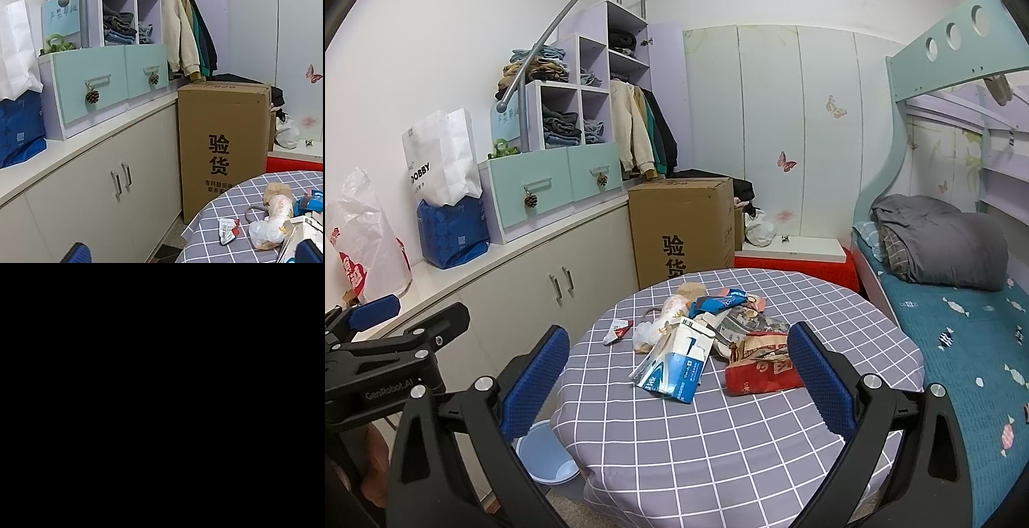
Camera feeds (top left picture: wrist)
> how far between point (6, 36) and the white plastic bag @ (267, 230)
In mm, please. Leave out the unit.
825
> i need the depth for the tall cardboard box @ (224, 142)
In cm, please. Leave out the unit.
121
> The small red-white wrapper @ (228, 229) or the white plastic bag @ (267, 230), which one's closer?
white plastic bag
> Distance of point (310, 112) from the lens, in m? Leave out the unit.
1.59
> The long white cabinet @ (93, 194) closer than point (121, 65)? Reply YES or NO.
YES
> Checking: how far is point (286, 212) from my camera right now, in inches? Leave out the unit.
15
